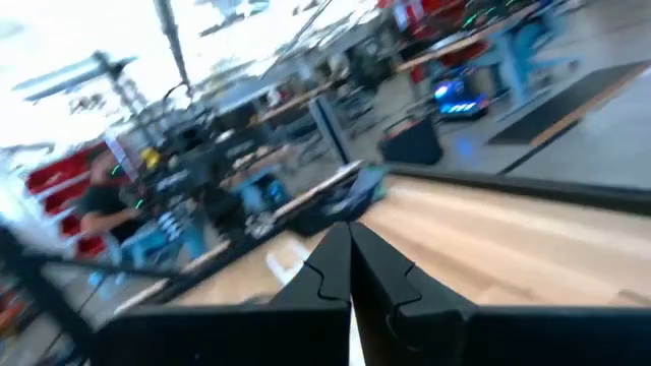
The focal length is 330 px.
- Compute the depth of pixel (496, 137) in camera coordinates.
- The camera is 277 cm from pixel (496, 137).
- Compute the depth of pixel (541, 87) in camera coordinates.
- The camera is 336 cm from pixel (541, 87).
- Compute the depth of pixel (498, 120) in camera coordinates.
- The camera is 308 cm from pixel (498, 120).
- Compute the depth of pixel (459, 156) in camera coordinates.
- The camera is 279 cm from pixel (459, 156).
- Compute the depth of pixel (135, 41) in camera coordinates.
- The camera is 378 cm from pixel (135, 41).
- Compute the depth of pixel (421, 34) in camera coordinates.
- The camera is 372 cm from pixel (421, 34).
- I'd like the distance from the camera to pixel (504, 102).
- It's 350 cm away.
